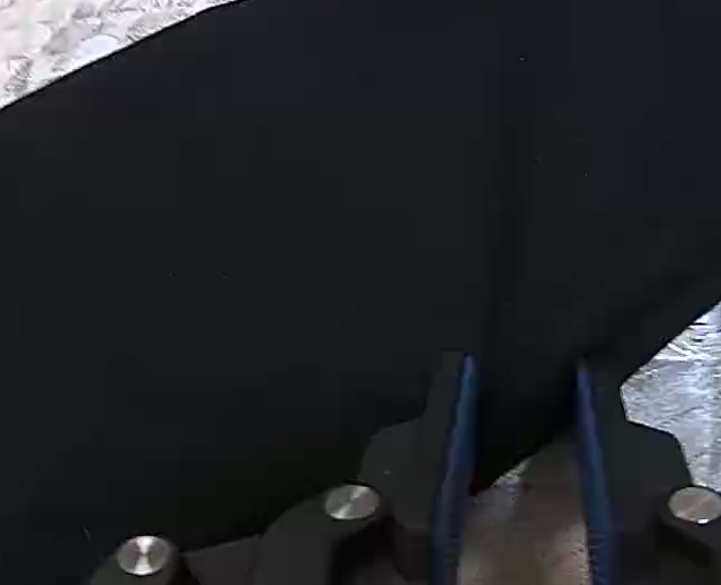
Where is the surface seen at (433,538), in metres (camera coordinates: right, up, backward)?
(0.007, -0.029, -0.076)

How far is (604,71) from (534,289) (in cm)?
6.6

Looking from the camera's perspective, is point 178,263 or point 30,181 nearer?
point 178,263

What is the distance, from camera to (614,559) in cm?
7.2

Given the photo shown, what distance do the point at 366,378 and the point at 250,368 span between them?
0.95 inches

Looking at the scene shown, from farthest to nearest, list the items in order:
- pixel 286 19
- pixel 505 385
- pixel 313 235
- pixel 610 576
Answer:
pixel 286 19, pixel 313 235, pixel 505 385, pixel 610 576

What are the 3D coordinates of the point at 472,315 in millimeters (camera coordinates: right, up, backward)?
(22, -5, -132)

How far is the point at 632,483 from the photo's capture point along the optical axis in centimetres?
8.2

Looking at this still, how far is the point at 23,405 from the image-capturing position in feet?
0.468

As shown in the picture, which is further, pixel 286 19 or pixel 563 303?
pixel 286 19

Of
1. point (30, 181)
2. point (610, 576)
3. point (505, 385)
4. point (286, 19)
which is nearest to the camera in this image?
point (610, 576)

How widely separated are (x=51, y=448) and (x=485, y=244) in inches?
4.13

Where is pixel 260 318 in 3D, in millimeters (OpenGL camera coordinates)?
(-21, -6, -143)

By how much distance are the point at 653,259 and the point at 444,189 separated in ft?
0.158

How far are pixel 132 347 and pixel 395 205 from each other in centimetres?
6.7

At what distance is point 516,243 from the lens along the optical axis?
0.138 m

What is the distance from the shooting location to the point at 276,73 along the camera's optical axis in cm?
19.0

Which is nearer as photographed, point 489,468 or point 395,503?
point 395,503

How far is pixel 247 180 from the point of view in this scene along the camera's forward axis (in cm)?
16.5

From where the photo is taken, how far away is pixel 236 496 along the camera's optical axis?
128 mm

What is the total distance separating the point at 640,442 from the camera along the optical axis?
0.295 feet

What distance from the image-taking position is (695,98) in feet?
0.482
